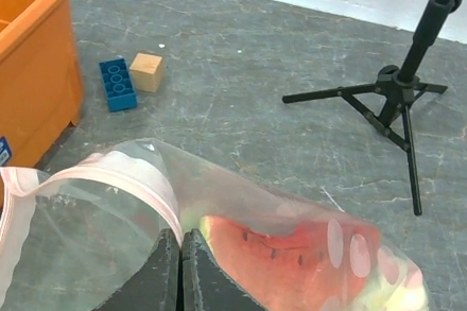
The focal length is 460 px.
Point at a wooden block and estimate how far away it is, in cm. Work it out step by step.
Pixel: (146, 68)
Opposite edges: (146, 54), (146, 91)
Span in the image = 91 - 54 = 37 px
True span ≈ 4.1 cm
Distance = focal length · true span / span in the image = 460 · 4.1 / 37 = 51.0 cm
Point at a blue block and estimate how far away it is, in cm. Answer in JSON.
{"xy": [121, 97], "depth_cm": 49.2}
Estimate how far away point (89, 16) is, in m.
0.61
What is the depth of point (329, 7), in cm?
61.7
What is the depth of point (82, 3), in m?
0.63
